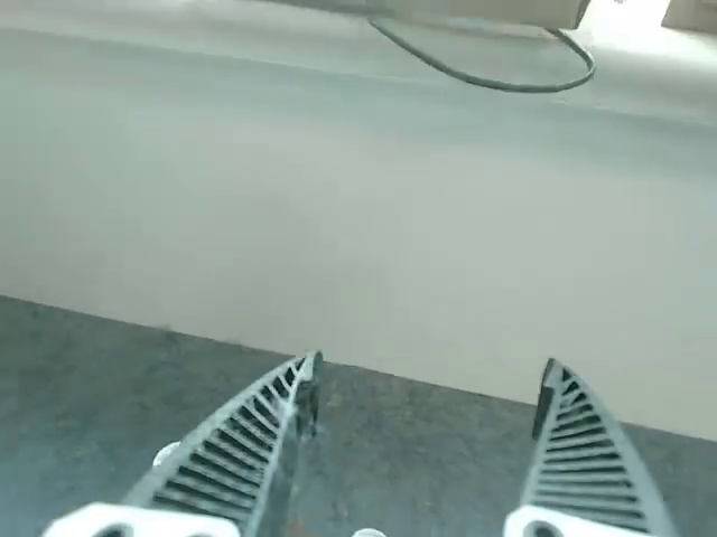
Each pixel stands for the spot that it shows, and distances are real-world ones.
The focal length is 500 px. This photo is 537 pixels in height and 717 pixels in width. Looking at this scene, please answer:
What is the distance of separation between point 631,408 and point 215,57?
373mm

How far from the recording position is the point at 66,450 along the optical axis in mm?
338

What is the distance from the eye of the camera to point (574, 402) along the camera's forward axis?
0.10m

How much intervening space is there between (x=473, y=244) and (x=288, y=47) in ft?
0.53

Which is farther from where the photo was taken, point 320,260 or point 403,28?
point 320,260

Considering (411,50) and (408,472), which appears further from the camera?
(408,472)

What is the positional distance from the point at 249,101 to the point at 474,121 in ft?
0.43

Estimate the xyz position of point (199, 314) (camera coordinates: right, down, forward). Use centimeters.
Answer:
(-14.2, 3.8, 41.7)

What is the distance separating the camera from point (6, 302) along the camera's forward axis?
0.45 metres

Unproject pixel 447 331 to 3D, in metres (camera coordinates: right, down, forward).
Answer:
(0.056, 0.047, 0.374)

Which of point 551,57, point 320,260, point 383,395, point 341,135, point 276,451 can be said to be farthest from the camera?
point 383,395

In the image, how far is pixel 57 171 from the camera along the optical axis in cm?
36.1

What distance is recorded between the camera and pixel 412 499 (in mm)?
327

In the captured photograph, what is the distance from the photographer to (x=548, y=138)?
0.27 meters

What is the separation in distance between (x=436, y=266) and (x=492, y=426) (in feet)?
0.43

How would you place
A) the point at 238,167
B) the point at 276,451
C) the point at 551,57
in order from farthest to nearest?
the point at 238,167 → the point at 551,57 → the point at 276,451

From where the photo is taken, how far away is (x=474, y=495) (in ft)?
1.09

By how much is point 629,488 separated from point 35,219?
1.443ft

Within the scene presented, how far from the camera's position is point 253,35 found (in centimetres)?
25.0

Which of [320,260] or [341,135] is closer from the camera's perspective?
[341,135]

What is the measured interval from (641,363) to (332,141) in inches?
10.23

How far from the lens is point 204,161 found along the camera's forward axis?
331mm

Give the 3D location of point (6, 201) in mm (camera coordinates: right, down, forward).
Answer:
(-281, -52, 388)
